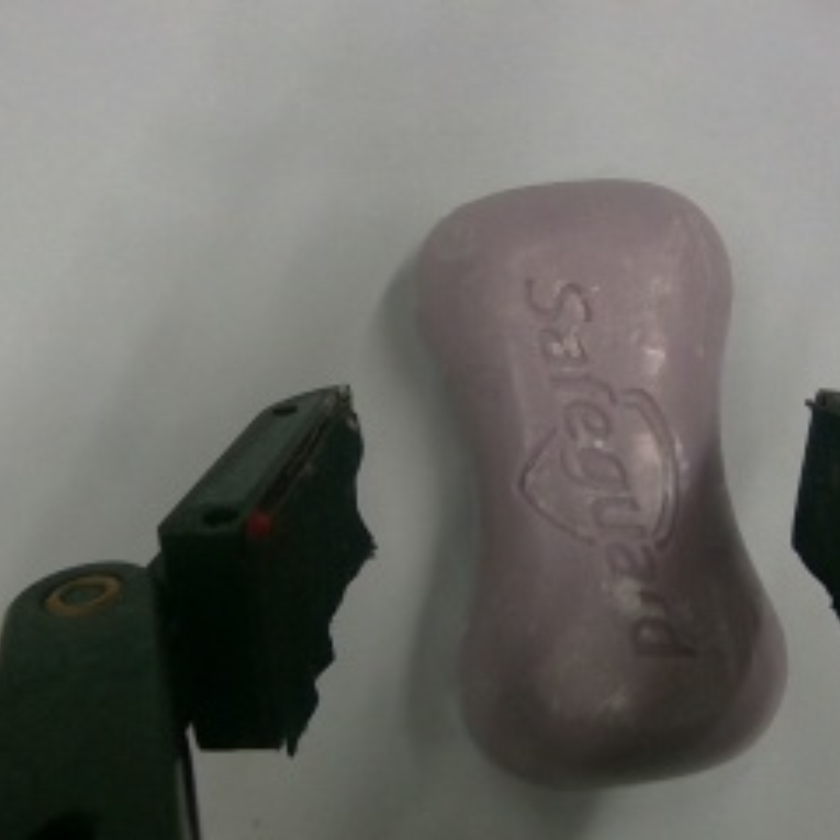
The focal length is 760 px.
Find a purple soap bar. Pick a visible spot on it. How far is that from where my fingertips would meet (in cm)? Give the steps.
Where the fingertips would meet: pixel (576, 470), depth ~ 11.4 cm
Purple soap bar: pixel (621, 670), depth ~ 10.6 cm
Forward = object depth - fingertip depth = 10.6 - 11.4 = -0.8 cm
Right of the fingertips ~ 0.6 cm
Down from the fingertips ~ 2.7 cm
Total distance = sqrt(forward**2 + right**2 + down**2) = sqrt((-0.8)**2 + 0.6**2 + 2.7**2) = 2.9 cm
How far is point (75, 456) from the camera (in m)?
0.139
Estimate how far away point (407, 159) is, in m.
0.145
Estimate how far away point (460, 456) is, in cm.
14.0
